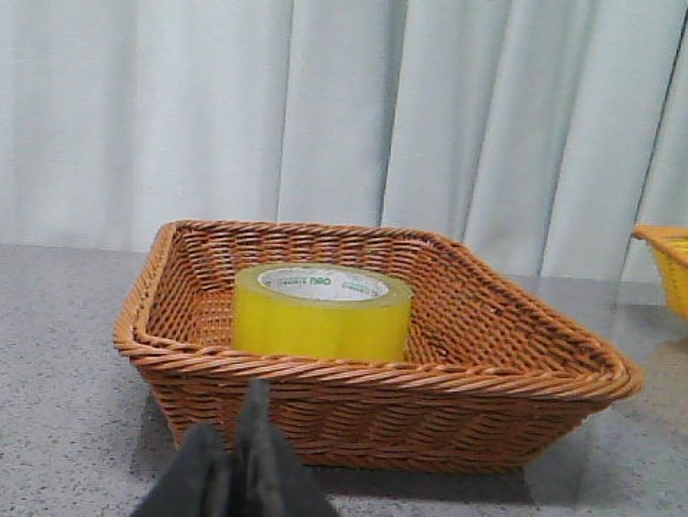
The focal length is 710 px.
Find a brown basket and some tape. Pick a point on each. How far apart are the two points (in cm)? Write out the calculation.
Brown basket: pixel (501, 374), depth ≈ 30.5 cm
Tape: pixel (302, 309), depth ≈ 39.5 cm
Offset across the image ≈ 8.3 cm
Depth offset = 39.5 − 30.5 = 9.0 cm
Total distance = √(offset across the image² + depth offset²) = √(8.3² + 9.0²) = 12.2 cm
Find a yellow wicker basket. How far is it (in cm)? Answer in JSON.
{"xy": [677, 244], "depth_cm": 63.7}
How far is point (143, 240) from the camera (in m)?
0.789
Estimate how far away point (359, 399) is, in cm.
30.4
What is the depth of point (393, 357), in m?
0.421
